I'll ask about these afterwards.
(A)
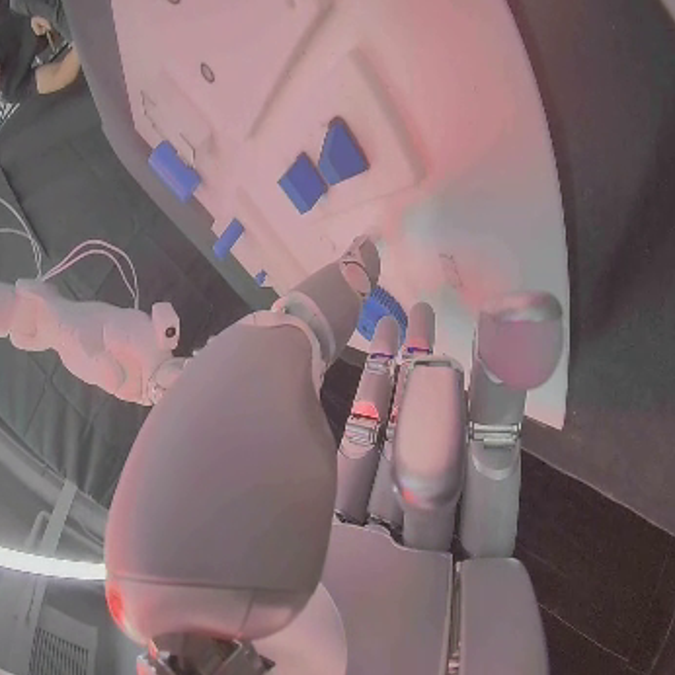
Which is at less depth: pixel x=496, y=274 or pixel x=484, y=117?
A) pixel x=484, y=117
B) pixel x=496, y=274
A)
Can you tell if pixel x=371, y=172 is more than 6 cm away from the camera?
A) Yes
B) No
A)
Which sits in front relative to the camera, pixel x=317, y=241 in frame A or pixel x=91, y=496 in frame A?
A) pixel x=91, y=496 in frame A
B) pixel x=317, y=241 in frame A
B)
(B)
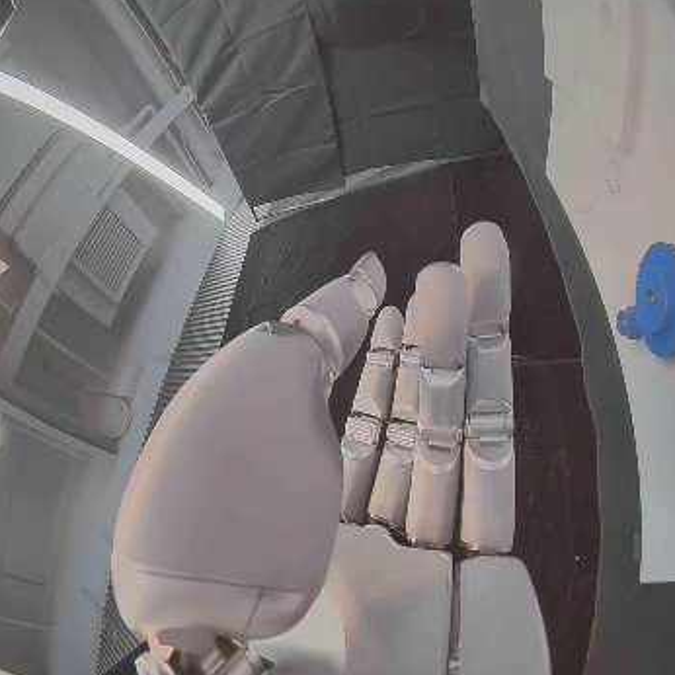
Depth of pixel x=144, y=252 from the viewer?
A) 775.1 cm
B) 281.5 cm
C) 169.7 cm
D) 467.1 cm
C)
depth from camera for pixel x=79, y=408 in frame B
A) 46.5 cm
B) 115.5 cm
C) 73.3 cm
B)
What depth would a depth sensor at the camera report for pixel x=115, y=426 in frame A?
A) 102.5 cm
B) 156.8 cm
A)
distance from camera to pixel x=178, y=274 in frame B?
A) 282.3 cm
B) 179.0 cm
B)
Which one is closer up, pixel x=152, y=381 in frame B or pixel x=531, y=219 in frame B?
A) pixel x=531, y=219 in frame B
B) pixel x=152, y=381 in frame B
A)
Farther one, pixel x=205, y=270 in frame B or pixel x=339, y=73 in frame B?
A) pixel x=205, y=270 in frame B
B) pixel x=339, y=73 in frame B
A)
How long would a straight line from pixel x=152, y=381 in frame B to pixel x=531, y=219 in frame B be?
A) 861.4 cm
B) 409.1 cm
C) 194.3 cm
C)
